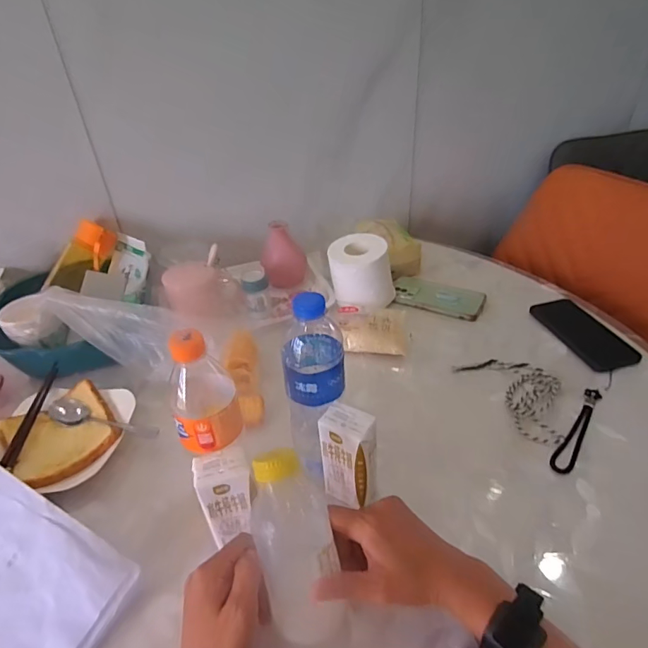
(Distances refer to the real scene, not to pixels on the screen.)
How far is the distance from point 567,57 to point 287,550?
1017 millimetres

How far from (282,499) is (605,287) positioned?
72.2cm

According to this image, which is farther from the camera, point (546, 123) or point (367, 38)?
point (546, 123)

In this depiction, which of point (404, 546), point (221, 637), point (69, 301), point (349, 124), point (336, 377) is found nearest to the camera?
point (221, 637)

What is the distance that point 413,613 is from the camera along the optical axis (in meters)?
0.39

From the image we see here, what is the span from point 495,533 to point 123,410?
459 mm

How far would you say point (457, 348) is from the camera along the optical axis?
67.3 centimetres

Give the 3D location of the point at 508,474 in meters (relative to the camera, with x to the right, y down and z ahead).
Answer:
(0.206, 0.168, 0.502)

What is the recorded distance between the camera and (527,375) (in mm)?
606

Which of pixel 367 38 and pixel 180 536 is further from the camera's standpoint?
pixel 367 38

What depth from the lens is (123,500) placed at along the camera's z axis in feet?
1.65

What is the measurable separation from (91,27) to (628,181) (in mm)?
883

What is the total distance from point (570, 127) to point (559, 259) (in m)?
0.30

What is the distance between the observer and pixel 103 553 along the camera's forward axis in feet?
1.38

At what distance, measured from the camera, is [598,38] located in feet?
2.87

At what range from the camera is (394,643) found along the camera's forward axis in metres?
0.38

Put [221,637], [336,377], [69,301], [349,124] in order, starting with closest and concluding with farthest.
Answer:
1. [221,637]
2. [336,377]
3. [69,301]
4. [349,124]

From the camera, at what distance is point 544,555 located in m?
0.43

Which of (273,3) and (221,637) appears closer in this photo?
(221,637)

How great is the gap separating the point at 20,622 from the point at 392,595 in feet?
1.06

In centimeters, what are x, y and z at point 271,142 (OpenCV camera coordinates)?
(-9.2, -31.6, 78.4)

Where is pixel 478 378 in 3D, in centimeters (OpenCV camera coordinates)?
(21.4, 7.5, 62.2)

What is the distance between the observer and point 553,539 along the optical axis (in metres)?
0.44
